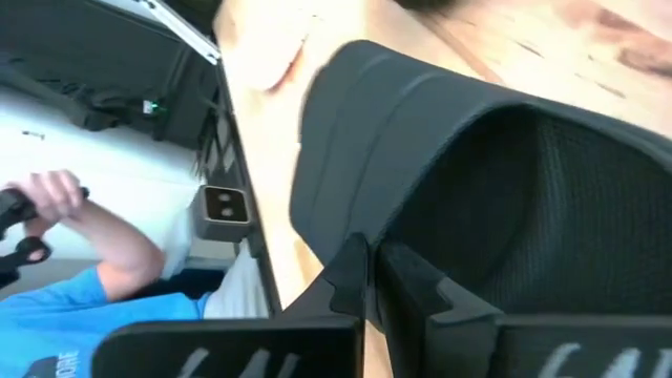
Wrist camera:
The extra depth of pixel (117,143) over pixel (371,193) is 2.629 meters.
The blue sleeve seen at (82,290) and pixel (310,261) sit about 0.722 meters from each other.
Seen from the camera, pixel (158,50) lies further off than pixel (310,261) by about 0.386 meters.
Measured from the camera, the blue sleeve seen at (82,290) is 0.718 meters away.
Out of pixel (237,117) and pixel (527,240), the one further from the camera is pixel (237,117).
From the lens, pixel (468,30) is about 0.187 meters away.
